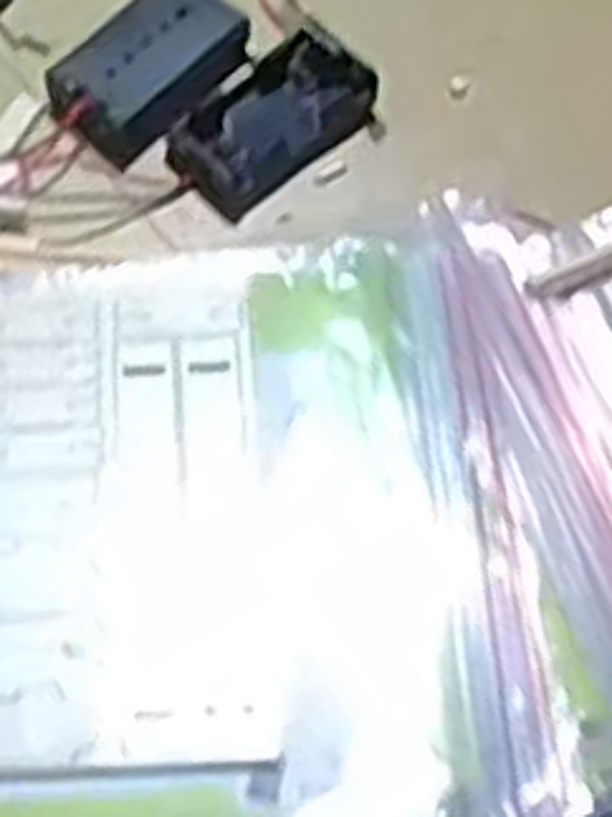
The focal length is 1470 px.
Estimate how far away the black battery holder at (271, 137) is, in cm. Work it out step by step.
Endpoints: (193, 192), (360, 59)
Actual size ≈ 6.3 cm
Apparent size = √((360 − 193)² + (192 − 59)²) = 213 px
Distance from the camera = focal length × actual size ÷ apparent size = 1470 × 6.3 ÷ 213 = 43.5 cm
